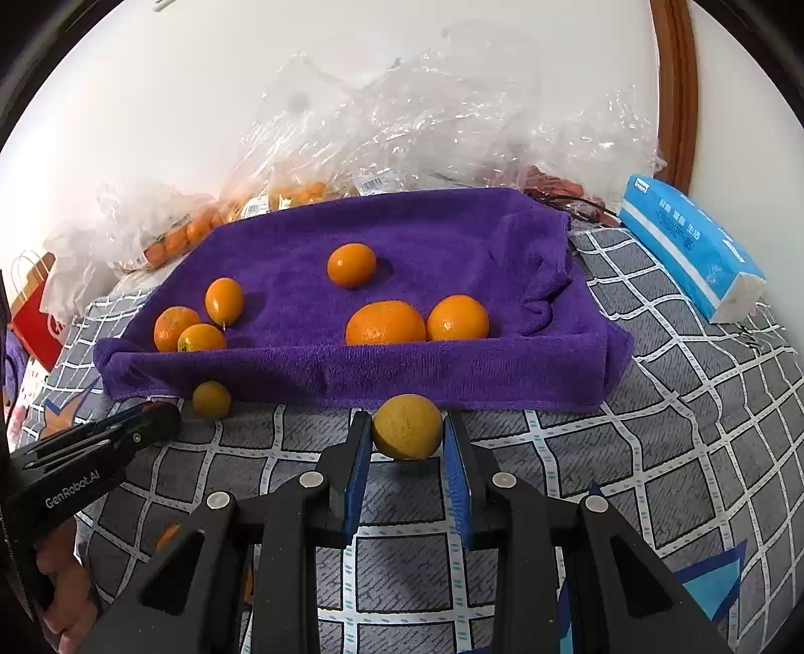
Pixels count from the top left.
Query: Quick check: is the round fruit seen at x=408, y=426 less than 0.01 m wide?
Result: no
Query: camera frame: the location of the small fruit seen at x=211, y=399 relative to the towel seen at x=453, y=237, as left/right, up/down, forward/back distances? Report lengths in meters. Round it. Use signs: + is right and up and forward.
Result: [-0.15, -0.13, -0.12]
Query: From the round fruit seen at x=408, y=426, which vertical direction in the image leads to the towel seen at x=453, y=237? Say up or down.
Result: up
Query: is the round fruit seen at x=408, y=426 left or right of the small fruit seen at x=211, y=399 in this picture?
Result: right
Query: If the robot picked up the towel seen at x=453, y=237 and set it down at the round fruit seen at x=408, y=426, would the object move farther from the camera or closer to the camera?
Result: closer
